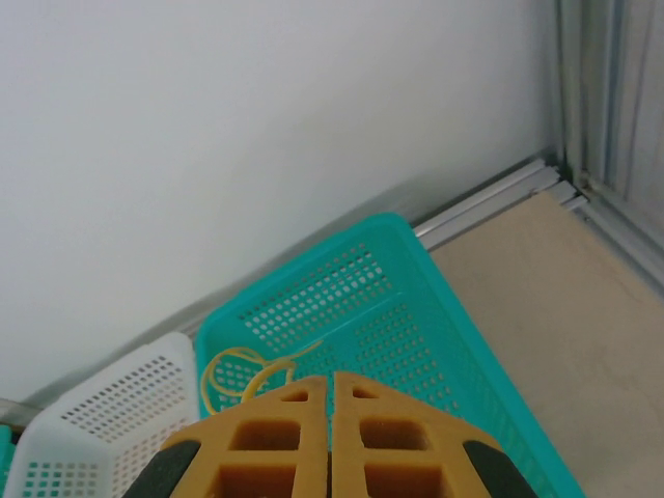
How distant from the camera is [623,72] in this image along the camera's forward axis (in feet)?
1.188

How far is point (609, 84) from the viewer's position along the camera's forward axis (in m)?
0.386

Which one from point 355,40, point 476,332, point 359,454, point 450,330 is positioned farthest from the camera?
point 355,40

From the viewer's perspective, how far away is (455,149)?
0.525 meters

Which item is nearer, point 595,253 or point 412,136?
point 595,253

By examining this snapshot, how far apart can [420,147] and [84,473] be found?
1.917 feet

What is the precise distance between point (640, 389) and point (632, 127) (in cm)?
24.1

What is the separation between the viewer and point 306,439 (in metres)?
0.065

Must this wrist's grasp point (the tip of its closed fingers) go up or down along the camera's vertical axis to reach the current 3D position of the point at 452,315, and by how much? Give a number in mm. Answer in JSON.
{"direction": "down", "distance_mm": 22}

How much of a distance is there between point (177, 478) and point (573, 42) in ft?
1.514

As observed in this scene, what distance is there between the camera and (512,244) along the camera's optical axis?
18.07 inches

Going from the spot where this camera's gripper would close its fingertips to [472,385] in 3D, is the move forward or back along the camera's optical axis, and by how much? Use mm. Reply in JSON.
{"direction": "forward", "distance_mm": 266}

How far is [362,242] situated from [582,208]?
0.258 m

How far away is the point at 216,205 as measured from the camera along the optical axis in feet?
1.612

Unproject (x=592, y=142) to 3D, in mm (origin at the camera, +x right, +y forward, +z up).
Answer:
(297, 457, 117)

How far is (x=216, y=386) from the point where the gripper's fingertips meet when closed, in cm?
34.6

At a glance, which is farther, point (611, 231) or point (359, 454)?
point (611, 231)

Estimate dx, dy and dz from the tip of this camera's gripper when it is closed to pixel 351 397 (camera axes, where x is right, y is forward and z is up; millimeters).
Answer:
(3, -15, 5)

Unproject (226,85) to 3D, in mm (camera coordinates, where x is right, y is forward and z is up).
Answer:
(-99, 392, 155)

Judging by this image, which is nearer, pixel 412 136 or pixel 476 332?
pixel 476 332

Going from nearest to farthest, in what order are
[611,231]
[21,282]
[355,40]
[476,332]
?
[476,332] < [355,40] < [611,231] < [21,282]

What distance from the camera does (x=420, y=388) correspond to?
40.9 centimetres

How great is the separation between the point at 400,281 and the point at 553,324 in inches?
6.26

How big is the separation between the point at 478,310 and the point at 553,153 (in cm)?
24.8

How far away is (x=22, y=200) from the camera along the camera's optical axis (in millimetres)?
422

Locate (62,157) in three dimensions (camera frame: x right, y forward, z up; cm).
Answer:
(-26.4, 40.0, 8.8)

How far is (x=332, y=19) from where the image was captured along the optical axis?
37.4cm
